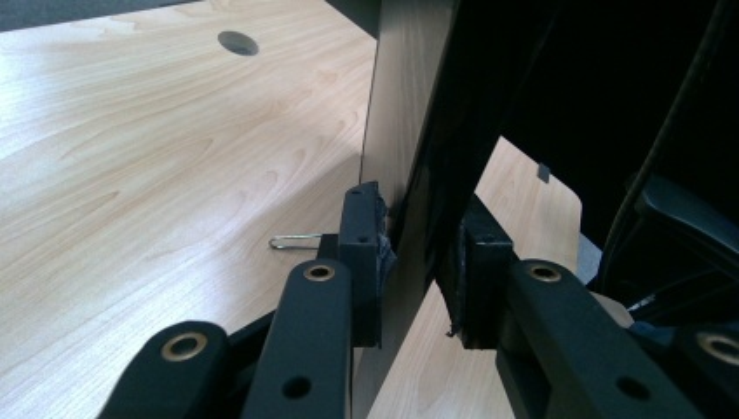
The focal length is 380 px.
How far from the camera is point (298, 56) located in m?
0.50

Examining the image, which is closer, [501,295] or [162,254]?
[501,295]

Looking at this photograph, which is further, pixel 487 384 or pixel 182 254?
pixel 487 384

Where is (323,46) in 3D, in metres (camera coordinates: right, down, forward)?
(-0.067, -0.237, 0.548)

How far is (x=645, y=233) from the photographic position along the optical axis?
0.47 meters

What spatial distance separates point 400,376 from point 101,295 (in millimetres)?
216

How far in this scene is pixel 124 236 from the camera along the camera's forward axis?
0.27 m

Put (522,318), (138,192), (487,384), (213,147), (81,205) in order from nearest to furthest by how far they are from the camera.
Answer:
1. (522,318)
2. (81,205)
3. (138,192)
4. (487,384)
5. (213,147)

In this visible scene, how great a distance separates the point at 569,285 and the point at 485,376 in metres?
0.30

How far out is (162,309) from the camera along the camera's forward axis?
0.25 meters

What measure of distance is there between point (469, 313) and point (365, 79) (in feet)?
1.66

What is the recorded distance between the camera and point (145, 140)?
323mm

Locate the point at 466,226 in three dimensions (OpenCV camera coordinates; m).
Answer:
(0.022, 0.004, 0.084)

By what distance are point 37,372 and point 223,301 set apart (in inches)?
4.08

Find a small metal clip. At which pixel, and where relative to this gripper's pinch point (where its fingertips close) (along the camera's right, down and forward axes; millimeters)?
(295, 241), offset (-74, 26, 216)

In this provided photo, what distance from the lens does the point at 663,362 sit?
2.47 inches

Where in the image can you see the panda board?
(410,131)

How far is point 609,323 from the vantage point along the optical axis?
0.198 feet

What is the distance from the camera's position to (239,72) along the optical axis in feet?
1.41
